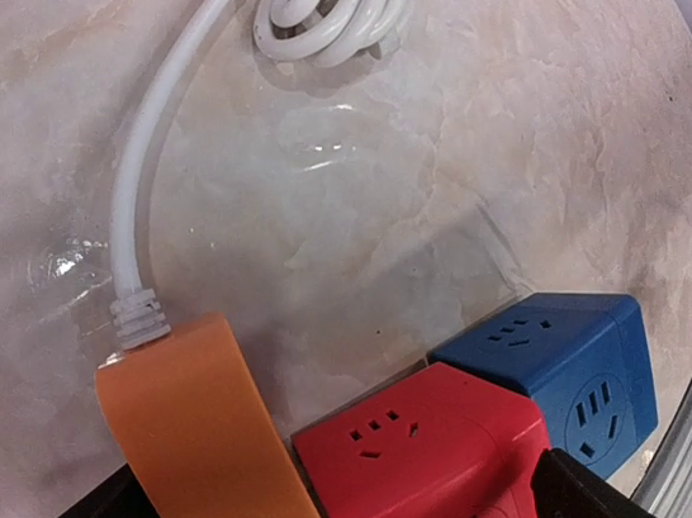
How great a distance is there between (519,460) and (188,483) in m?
0.079

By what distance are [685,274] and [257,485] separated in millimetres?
350

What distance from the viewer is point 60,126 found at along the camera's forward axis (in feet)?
0.386

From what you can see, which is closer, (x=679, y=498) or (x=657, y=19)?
(x=679, y=498)

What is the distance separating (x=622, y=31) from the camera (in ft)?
0.919

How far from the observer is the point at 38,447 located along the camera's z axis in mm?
107

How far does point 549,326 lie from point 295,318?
3.47 inches

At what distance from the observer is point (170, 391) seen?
0.262 feet

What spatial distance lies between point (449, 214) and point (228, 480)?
13.4 cm

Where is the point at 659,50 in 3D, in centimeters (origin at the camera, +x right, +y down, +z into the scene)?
(29.3, -19.5, 31.4)

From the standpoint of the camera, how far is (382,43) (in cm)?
16.9

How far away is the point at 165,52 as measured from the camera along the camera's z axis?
5.28 inches

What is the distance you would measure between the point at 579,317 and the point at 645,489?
0.763 ft

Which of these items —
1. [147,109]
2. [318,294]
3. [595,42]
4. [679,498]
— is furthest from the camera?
[679,498]

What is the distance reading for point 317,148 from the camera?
0.511 ft

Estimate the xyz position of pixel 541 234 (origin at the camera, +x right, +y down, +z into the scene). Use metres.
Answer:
(0.095, -0.012, 0.203)

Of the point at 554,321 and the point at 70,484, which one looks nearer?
the point at 70,484

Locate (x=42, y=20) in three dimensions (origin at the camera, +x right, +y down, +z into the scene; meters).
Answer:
(-0.105, -0.083, 0.115)

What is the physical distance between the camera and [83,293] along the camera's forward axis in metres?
0.118

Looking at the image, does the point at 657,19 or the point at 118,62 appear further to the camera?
the point at 657,19

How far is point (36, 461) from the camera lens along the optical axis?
0.105m

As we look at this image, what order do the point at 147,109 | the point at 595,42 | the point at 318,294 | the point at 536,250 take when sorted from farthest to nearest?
the point at 595,42, the point at 536,250, the point at 318,294, the point at 147,109

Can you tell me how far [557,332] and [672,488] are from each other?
29.1 centimetres
